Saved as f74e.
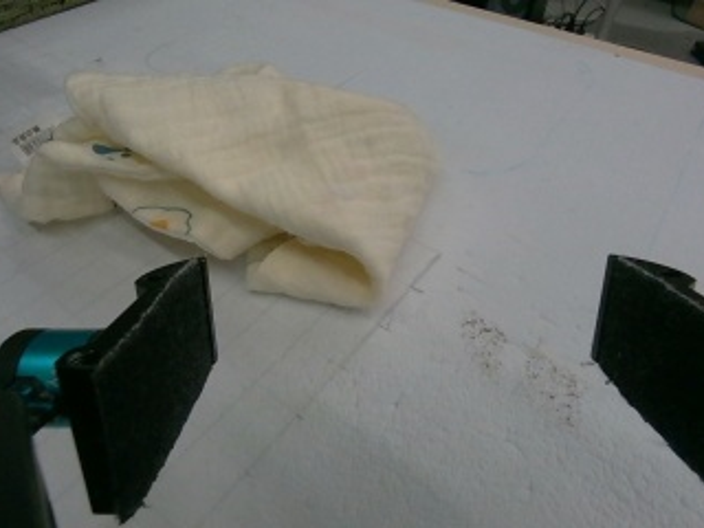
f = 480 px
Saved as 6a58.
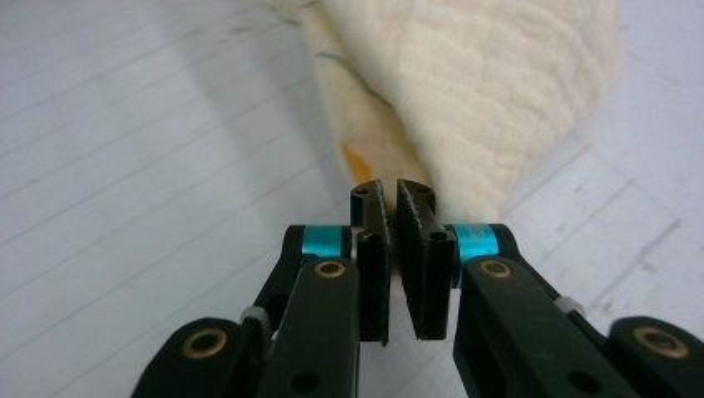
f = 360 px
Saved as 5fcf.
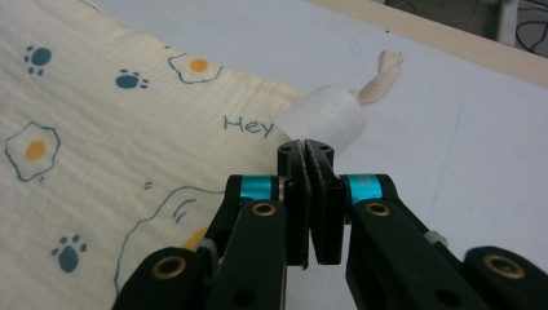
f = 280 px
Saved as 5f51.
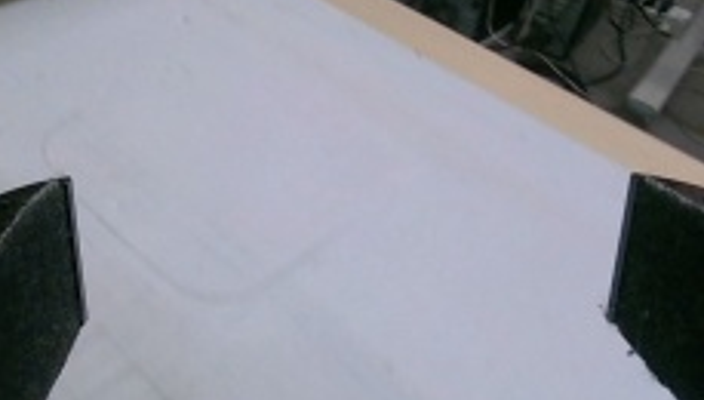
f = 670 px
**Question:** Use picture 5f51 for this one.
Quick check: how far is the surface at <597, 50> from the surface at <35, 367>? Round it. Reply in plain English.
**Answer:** distance from the surface at <597, 50> to the surface at <35, 367> is roughly 191 cm

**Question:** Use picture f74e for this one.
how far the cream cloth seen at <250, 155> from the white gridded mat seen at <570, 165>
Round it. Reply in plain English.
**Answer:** The white gridded mat seen at <570, 165> lies at a distance from the cream cloth seen at <250, 155> of about 17 cm.

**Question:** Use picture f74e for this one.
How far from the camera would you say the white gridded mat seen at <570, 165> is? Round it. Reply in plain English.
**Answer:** The estimated depth of the white gridded mat seen at <570, 165> from the camera is 26 cm.

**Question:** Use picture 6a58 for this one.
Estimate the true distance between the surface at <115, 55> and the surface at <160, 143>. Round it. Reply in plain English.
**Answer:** The segment joining the surface at <115, 55> and the surface at <160, 143> has a length of 6 cm.

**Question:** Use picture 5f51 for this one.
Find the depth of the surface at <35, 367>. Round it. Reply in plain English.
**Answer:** The estimated depth of the surface at <35, 367> from the camera is 8 cm.

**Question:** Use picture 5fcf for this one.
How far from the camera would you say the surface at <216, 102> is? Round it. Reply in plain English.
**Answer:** In camera coordinates, the surface at <216, 102> has a depth of 18 cm.

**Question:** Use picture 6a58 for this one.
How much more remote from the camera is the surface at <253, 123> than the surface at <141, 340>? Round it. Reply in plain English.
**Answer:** Taking the surface at <141, 340> as the reference, the surface at <253, 123> is farther away by 4 cm.

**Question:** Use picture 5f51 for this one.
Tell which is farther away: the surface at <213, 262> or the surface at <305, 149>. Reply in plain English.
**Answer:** From the camera's viewpoint, the farther of the surface at <213, 262> and the surface at <305, 149> is the surface at <305, 149>.

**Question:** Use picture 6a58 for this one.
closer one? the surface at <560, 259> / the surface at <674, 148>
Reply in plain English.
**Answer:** Between the surface at <560, 259> and the surface at <674, 148>, the one closer to the camera is the surface at <560, 259>.

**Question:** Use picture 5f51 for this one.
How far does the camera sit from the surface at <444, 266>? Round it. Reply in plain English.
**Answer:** The camera depth at the surface at <444, 266> is 30 cm.

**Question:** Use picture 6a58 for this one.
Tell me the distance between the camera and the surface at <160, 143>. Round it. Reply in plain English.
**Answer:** The z-distance from the camera to the surface at <160, 143> is 14 cm.

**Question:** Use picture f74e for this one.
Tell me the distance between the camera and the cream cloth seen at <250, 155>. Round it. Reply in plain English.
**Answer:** Seen from the camera, the cream cloth seen at <250, 155> lies at a depth of 19 cm.

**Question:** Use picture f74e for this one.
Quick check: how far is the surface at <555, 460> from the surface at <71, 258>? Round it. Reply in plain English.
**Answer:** The real-world distance between the surface at <555, 460> and the surface at <71, 258> is approximately 21 cm.

